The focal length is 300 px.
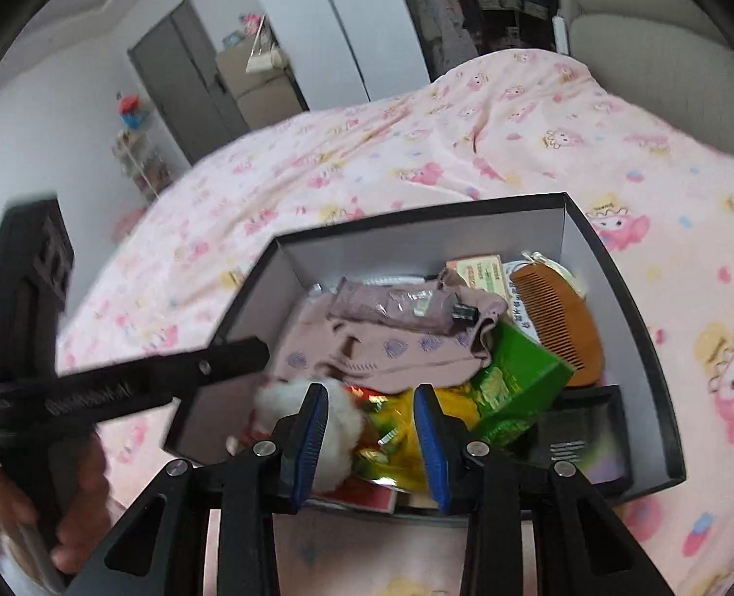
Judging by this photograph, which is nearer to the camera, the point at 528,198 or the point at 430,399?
the point at 430,399

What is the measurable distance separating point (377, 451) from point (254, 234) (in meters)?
0.469

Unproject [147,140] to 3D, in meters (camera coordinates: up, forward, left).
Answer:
(1.384, 1.784, 1.882)

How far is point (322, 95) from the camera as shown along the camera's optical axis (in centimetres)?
154.9

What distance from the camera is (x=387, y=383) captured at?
0.200 meters

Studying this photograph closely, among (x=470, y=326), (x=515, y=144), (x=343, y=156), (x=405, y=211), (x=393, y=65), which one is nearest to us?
(x=470, y=326)

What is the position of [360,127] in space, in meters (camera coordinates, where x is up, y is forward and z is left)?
(0.480, 0.744, 0.019)

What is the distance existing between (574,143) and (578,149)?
22 millimetres

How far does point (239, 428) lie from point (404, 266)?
21.9cm

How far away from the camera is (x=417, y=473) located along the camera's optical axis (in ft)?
0.458

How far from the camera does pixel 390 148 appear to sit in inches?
23.56

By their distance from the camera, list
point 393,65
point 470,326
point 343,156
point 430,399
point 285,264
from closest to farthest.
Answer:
1. point 430,399
2. point 470,326
3. point 285,264
4. point 343,156
5. point 393,65

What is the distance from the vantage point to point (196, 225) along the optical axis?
2.308 ft

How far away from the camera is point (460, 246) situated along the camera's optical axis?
0.891ft

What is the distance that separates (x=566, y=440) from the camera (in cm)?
13.7

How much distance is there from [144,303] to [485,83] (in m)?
1.045

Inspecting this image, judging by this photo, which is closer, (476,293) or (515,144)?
(476,293)

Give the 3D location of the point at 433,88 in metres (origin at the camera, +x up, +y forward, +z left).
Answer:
(0.726, 0.830, -0.224)

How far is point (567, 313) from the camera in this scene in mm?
196

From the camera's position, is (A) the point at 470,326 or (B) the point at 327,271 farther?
(B) the point at 327,271

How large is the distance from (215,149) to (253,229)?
8.085ft

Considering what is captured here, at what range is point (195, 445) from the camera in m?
0.174

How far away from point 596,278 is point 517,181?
0.770 feet
